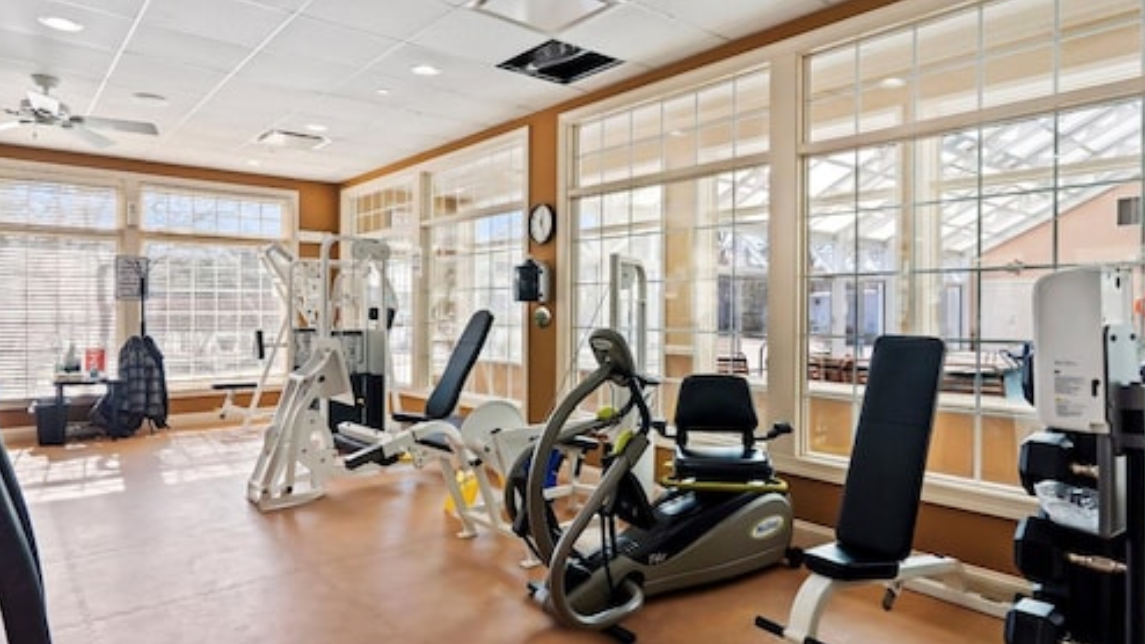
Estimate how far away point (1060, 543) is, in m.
1.76
